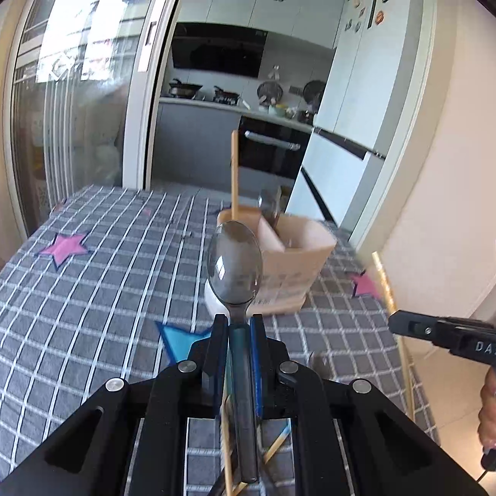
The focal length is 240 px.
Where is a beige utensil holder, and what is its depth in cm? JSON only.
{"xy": [282, 293], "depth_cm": 32.3}
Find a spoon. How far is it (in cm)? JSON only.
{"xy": [233, 255], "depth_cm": 13.1}
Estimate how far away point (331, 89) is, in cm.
98.0
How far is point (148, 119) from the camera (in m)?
0.494
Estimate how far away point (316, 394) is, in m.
0.064
